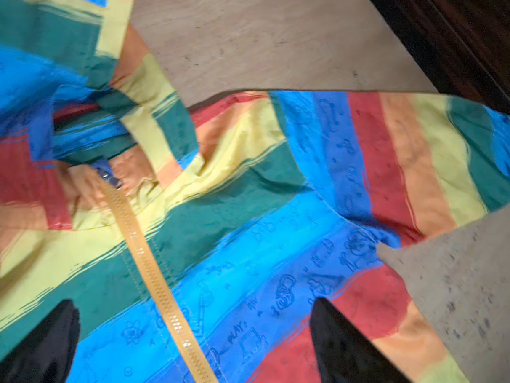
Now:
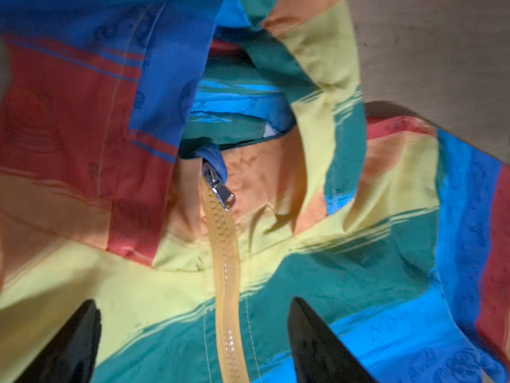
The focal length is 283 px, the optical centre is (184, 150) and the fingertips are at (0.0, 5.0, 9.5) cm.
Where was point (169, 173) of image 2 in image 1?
[58, 175]
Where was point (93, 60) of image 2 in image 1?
[7, 139]
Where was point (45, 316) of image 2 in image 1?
[23, 272]
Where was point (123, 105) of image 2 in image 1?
[26, 152]
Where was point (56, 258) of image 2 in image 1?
[22, 240]
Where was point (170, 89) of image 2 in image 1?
[42, 136]
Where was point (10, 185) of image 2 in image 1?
out of view
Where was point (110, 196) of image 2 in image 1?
[38, 198]
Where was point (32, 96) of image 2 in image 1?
out of view
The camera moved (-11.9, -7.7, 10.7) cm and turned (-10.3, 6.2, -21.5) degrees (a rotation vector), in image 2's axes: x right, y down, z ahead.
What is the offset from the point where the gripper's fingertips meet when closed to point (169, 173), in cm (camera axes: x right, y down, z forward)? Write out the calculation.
Match in image 1: (58, 175)
Lens distortion: small
With the camera's turn undone = (58, 175) rotated by (10.3, -6.2, 21.5) degrees = (27, 68)
Disparity in x = 27 - 169 = -142 px
Pixels from centre = 27 - 184 = -157 px
Depth = (focal length × move right - pixels from centre × move ahead) / disparity = (283 × (-11.9) - (-157) × 10.7) / (-142) = (-3367.7 - (-1679.9)) / (-142) = -1687.8 / (-142) = 11.9 cm
Right of the camera = (x - centre x) × depth / focal length = (169 - 184) × 11.9 / 283 = -0.6 cm
Down from the camera = (y - centre y) × depth / focal length = (173 - 150) × 11.9 / 283 = 1.0 cm
Offset = (right, down, depth) - fingertips = (-0.6, 1.0, 11.9) - (0.0, 5.0, 9.5) = (-0.6, -4.0, 2.4) cm
Is that point where the fingertips would close? no
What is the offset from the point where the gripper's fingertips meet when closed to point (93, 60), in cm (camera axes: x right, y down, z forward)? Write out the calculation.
Match in image 1: (7, 139)
Lens distortion: small
With the camera's turn undone = (7, 139) rotated by (10.3, -6.2, 21.5) degrees = (-19, 6)
Disparity in x = -19 - 93 = -112 px
Pixels from centre = -19 - 184 = -203 px
Depth = (focal length × move right - pixels from centre × move ahead) / disparity = (283 × (-11.9) - (-203) × 10.7) / (-112) = (-3367.7 - (-2172.1)) / (-112) = -1195.6 / (-112) = 10.7 cm
Right of the camera ≈ -3.4 cm
Down from the camera ≈ -3.2 cm
Offset = (right, down, depth) - fingertips = (-3.4, -3.2, 10.7) - (0.0, 5.0, 9.5) = (-3.4, -8.2, 1.2) cm
Is that point where the fingertips would close? no
